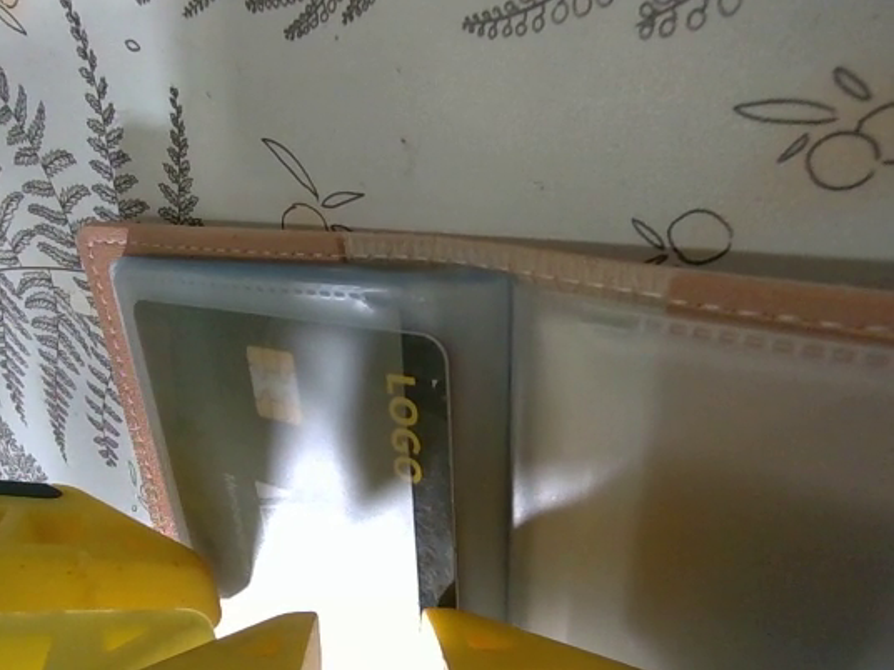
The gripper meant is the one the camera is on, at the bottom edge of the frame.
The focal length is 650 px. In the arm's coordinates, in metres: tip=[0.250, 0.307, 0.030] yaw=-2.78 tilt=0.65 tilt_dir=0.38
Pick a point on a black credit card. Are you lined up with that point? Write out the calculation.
Black credit card: pixel (284, 410)
Going straight down, the gripper lands at: (397, 615)
Error right in the image ~ -0.017 m
Error up in the image ~ 0.031 m
Image right, in the arm's axes = (cos(yaw), sin(yaw)) = (cos(-2.78), sin(-2.78)) = (-0.935, -0.354)
Image up, in the arm's axes = (-sin(yaw), cos(yaw)) = (0.354, -0.935)
Move = error right * image right + error up * image up = -0.017 * (-0.935, -0.354) + 0.031 * (0.354, -0.935) = (0.027, -0.023) m
New position = tip + move = (0.250, 0.307) + (0.027, -0.023) = (0.277, 0.284) m
Distance to move = sqrt(0.027**2 + (-0.023)**2) = 0.035 m
Lined up (within 0.02 m)? 0.035 >= 0.02, so no
